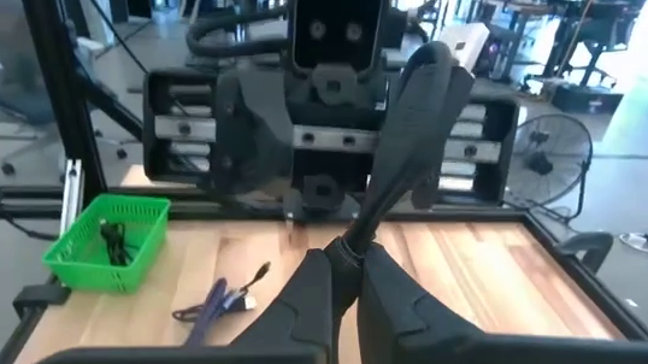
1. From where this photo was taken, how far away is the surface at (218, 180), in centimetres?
18.1
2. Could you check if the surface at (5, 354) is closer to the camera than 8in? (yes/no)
No.
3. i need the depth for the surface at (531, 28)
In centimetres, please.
469.7
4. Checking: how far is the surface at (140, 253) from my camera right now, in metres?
0.472
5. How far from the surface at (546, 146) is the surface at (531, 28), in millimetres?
3130
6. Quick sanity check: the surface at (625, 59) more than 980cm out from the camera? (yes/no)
No.
